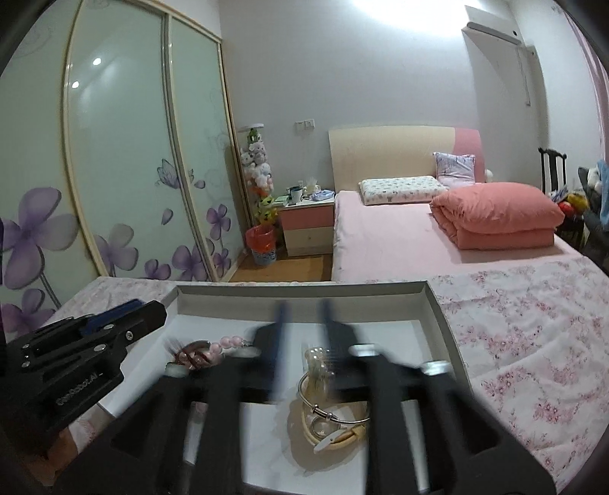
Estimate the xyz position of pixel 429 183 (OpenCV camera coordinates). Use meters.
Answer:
(0.986, -0.507, 1.628)

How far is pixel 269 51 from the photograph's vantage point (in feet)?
5.358

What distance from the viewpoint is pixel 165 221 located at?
1.216 meters

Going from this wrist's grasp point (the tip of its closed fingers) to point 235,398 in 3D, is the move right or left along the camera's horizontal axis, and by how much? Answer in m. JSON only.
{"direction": "left", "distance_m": 0.021}

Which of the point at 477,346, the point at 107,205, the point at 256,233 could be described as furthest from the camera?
the point at 256,233

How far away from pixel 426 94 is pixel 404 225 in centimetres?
144.0

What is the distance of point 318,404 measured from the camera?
13.7cm

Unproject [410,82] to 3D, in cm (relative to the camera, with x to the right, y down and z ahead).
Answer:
(96.1, -149.8, 157.9)

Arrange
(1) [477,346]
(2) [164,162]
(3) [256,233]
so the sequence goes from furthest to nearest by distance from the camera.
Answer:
(3) [256,233]
(2) [164,162]
(1) [477,346]

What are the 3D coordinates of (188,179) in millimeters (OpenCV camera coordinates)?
(-771, -450, 1392)

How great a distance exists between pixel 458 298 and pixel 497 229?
866 mm

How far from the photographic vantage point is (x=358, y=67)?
5.283ft

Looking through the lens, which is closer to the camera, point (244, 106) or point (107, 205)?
point (107, 205)

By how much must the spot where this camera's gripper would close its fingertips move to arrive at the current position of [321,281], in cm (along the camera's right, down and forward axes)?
(12.3, 20.5, 154.0)

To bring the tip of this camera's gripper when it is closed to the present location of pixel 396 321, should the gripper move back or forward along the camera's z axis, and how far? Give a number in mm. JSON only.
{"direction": "forward", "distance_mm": 103}

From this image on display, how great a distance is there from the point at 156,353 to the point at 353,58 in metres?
2.356

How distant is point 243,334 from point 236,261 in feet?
6.092

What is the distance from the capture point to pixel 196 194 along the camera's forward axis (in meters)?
1.492

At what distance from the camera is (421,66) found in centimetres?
148.2

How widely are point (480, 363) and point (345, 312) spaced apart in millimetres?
160

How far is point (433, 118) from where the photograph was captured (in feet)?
5.501

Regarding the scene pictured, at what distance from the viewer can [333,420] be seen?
0.121m

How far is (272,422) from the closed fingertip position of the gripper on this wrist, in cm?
10.8

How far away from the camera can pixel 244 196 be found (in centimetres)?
219.7

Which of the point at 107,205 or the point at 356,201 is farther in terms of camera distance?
the point at 356,201

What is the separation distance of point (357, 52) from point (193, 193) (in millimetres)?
1866

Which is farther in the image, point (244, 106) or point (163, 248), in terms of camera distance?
point (244, 106)
